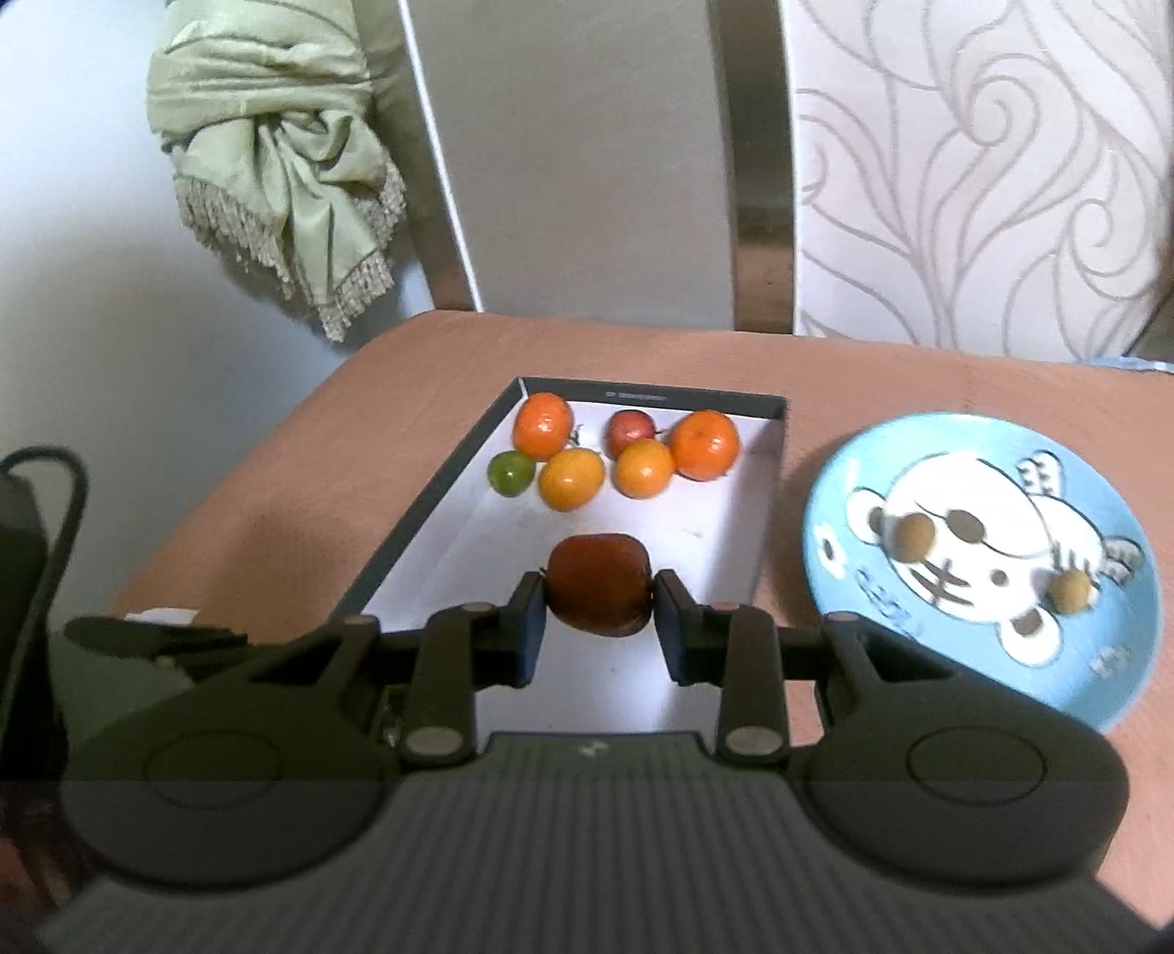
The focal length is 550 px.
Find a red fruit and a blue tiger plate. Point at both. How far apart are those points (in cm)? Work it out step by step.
Red fruit: pixel (629, 425), depth ≈ 31.7 cm
Blue tiger plate: pixel (1017, 511), depth ≈ 24.1 cm
Gap across the image ≈ 22.5 cm
Depth gap = 31.7 - 24.1 = 7.6 cm
Distance = √(gap across the image² + depth gap²) = √(22.5² + 7.6²) = 23.7 cm
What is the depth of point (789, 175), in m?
0.379
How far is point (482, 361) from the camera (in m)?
0.469
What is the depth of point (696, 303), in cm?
49.8
